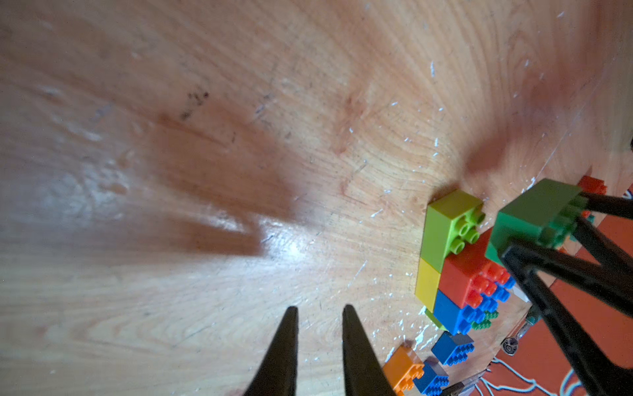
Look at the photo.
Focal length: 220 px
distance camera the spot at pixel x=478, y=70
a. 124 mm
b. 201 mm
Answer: a.
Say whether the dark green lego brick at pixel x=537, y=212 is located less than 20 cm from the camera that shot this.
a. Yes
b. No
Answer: a.
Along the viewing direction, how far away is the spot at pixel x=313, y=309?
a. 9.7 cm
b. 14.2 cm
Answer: b.
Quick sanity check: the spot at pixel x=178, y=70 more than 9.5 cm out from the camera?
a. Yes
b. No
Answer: b.
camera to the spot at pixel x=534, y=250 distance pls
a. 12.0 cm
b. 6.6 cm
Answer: a.
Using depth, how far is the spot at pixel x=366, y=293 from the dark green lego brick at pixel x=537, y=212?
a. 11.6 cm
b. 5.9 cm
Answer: a.
